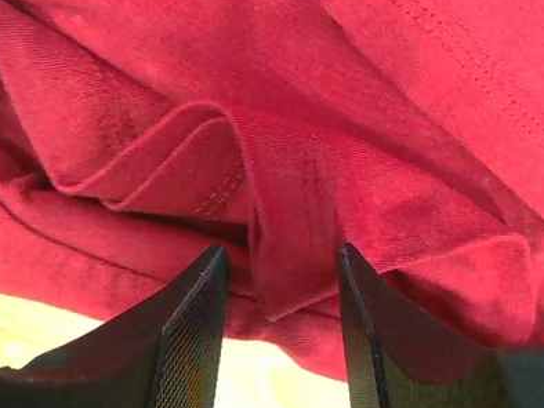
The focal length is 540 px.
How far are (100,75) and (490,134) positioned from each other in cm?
11.5

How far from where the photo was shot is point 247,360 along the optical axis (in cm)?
21.5

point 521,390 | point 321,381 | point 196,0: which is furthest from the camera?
point 321,381

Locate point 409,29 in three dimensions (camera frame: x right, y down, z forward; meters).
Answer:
(0.038, -0.048, 0.145)

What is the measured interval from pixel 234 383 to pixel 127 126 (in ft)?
0.404

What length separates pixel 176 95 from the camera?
0.152m

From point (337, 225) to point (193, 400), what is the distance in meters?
0.064

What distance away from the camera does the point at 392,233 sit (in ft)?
0.522

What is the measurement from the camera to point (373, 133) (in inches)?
6.40

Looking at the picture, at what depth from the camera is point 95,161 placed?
14.4cm

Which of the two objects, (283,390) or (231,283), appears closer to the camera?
(231,283)

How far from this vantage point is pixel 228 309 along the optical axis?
0.162 meters

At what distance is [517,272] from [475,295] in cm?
1.6

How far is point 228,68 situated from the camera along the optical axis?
0.490 ft

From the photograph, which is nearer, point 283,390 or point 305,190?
point 305,190

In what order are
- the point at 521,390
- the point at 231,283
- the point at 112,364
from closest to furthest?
the point at 521,390 → the point at 112,364 → the point at 231,283

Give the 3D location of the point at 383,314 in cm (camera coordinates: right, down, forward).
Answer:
(1.9, 1.9, 9.4)

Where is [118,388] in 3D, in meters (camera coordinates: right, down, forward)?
(-0.018, 0.022, 0.065)

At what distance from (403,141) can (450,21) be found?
38 millimetres

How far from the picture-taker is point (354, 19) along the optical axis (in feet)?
0.468

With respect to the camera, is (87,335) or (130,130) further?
(130,130)

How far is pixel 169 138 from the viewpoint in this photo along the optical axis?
13.7cm

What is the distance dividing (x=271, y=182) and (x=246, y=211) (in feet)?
0.066
